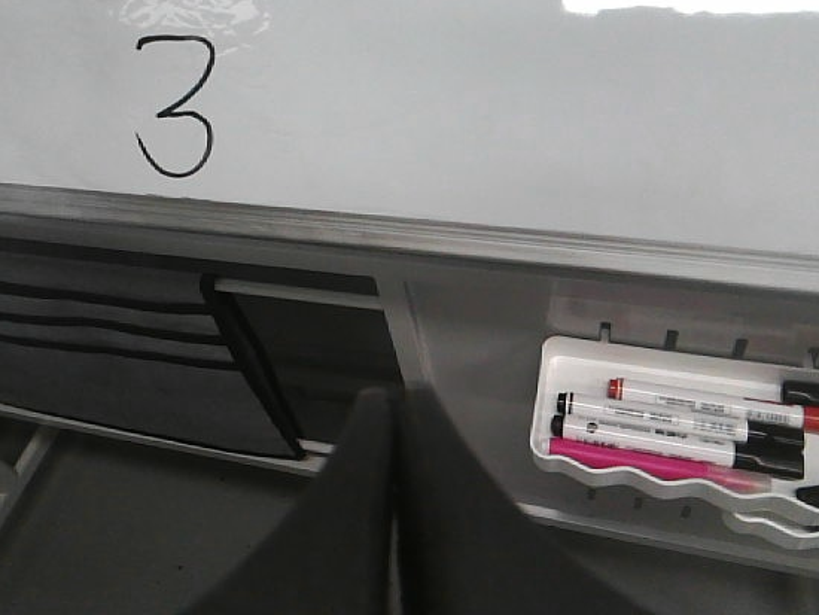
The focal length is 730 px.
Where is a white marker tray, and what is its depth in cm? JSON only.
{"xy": [577, 365], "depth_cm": 48.5}
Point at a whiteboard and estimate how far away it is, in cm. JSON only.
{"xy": [408, 70], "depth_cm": 36.6}
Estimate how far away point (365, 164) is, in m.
0.389
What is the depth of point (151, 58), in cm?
41.1
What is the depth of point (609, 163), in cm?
35.0
